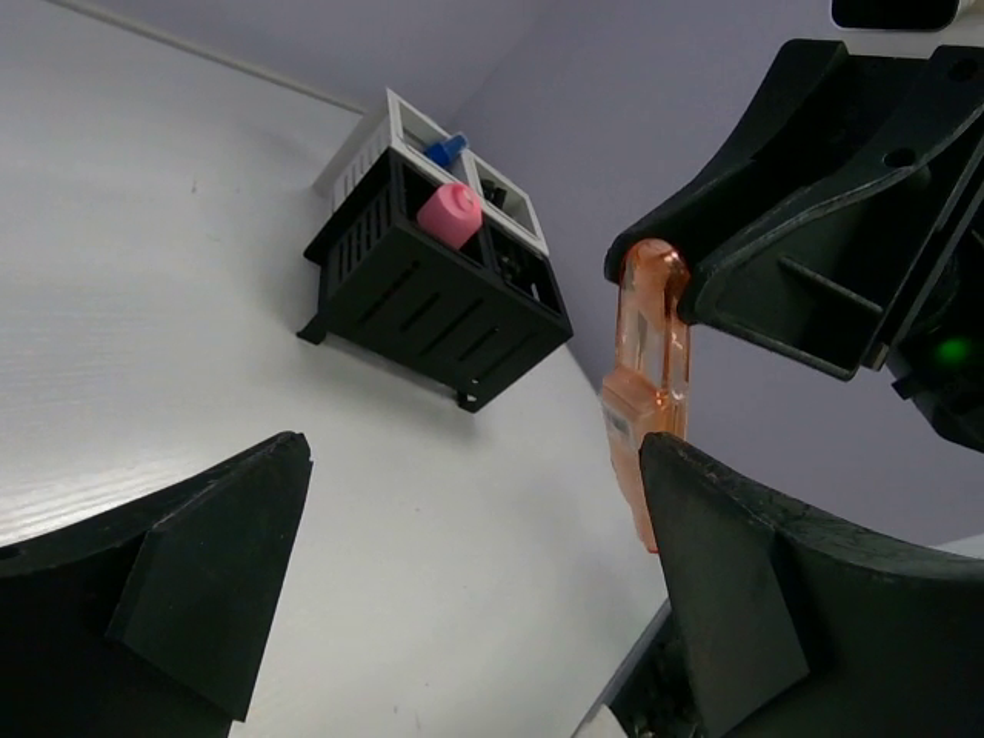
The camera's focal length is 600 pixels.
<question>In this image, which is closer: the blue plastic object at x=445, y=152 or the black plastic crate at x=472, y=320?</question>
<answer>black plastic crate</answer>
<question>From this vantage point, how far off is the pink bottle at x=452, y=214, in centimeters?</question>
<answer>44.1</answer>
